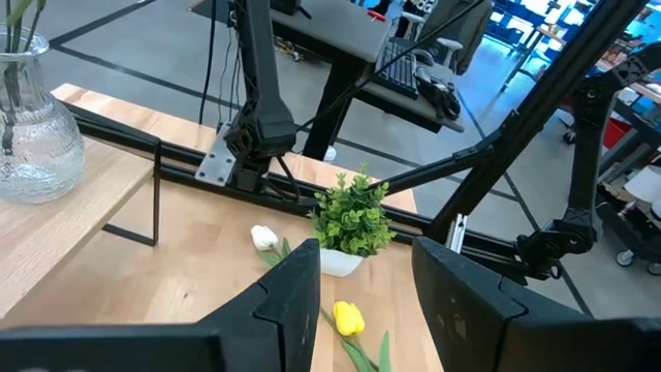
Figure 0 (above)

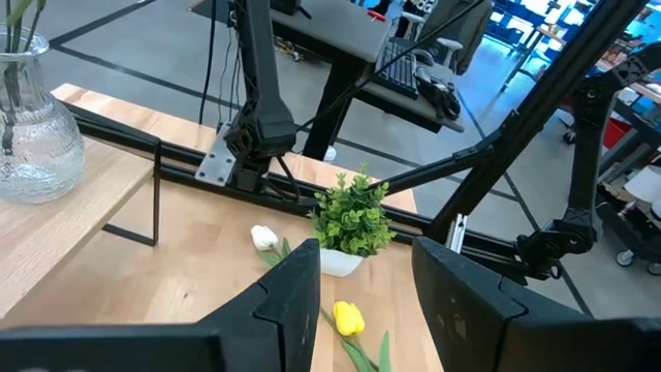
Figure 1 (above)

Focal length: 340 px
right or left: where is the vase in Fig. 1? left
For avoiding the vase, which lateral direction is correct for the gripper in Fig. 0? right
